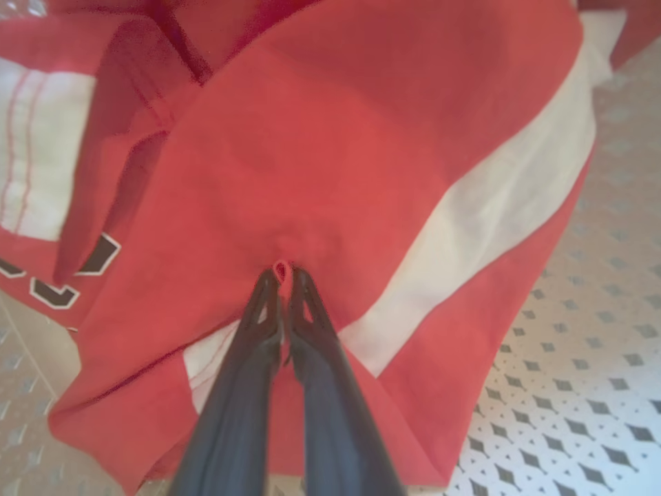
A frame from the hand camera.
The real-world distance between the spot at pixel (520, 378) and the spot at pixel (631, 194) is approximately 10 centimeters.
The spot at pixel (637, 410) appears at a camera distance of 14 centimeters.
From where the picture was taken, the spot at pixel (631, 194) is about 14 centimeters away.
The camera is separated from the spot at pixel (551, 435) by 15 centimeters.
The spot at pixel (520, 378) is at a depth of 18 centimeters.
